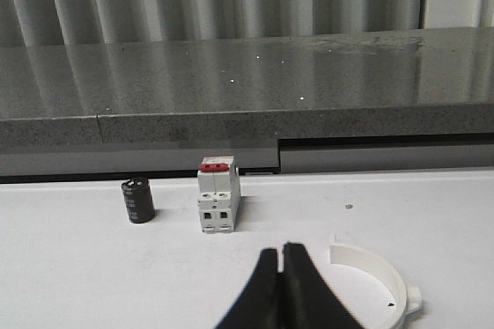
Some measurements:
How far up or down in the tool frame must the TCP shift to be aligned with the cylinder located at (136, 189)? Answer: Down by 12.8 cm
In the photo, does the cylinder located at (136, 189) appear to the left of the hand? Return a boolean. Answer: True
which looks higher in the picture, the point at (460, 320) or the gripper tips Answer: The gripper tips
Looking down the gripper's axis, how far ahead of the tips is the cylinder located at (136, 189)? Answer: 34.3 cm
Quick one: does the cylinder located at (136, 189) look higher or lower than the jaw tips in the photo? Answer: Higher
